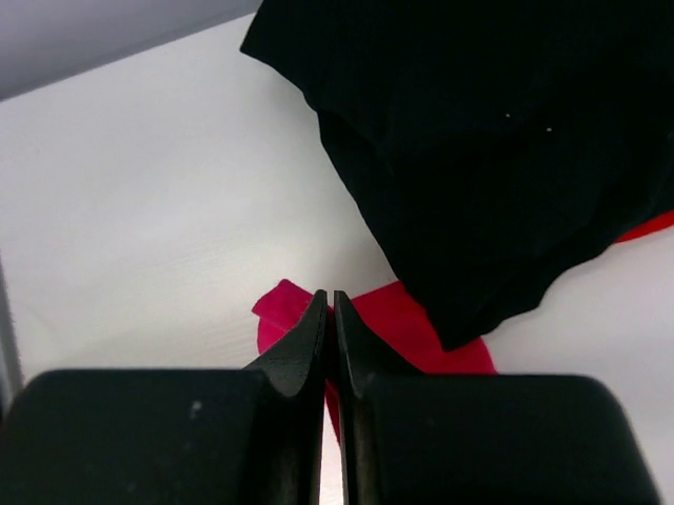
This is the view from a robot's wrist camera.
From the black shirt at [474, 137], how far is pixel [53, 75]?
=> 14.1 in
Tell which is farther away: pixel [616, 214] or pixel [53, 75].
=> Pixel [53, 75]
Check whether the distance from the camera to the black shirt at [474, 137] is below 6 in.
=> No
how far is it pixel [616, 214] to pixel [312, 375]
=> 8.4 in
